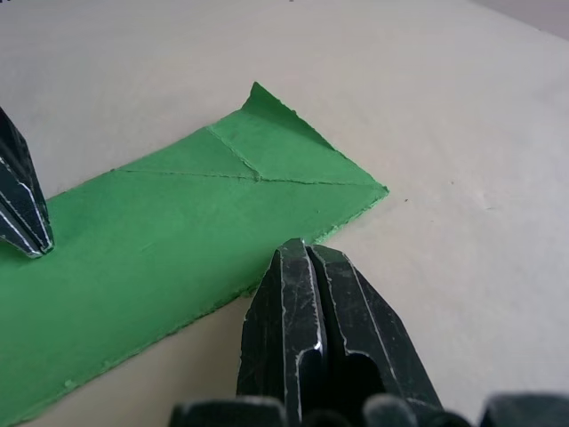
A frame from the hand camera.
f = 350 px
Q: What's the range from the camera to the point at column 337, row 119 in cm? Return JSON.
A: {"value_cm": 14.7}
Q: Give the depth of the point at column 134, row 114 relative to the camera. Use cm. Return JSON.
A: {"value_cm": 15.6}
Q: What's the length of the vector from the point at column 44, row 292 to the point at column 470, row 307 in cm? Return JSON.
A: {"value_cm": 12.2}
